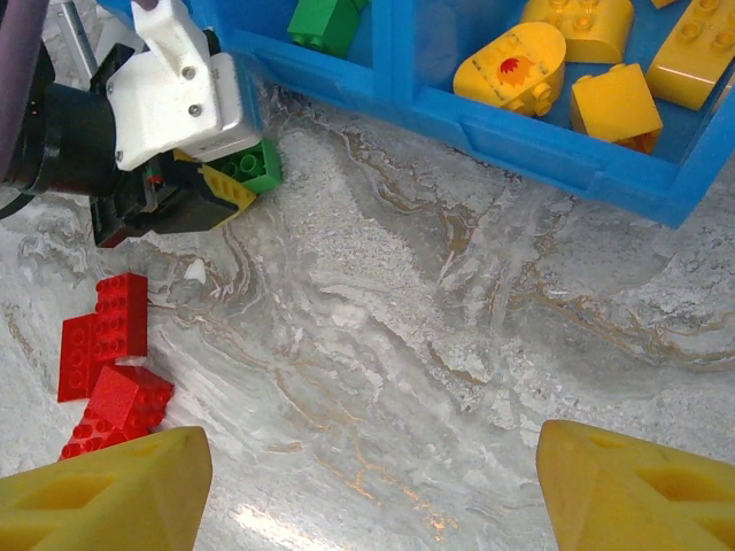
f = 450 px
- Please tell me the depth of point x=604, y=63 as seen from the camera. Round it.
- 26 centimetres
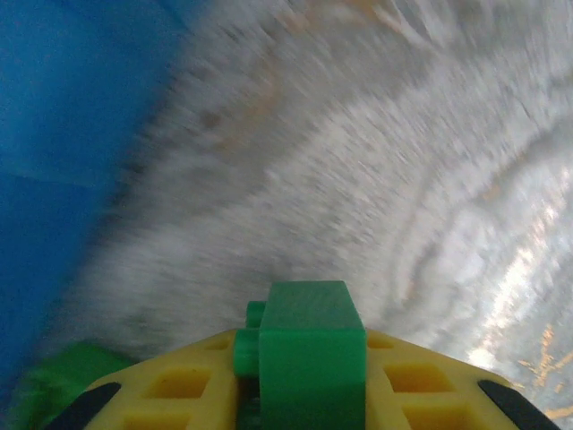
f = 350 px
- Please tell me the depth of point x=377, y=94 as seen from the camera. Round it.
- 11 centimetres
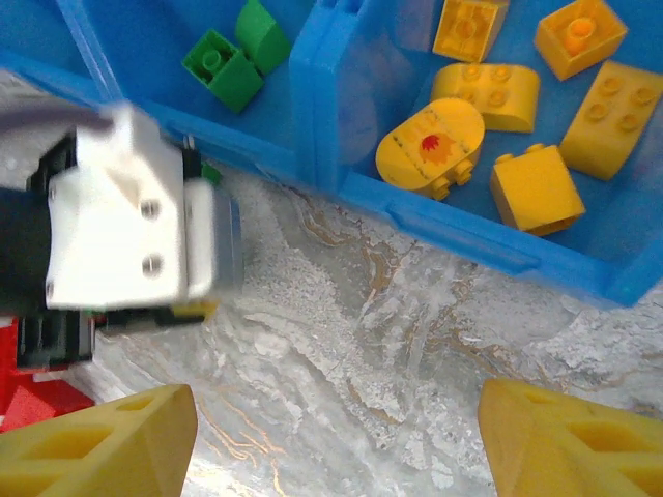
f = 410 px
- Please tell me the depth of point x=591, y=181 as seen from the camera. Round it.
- 23 centimetres
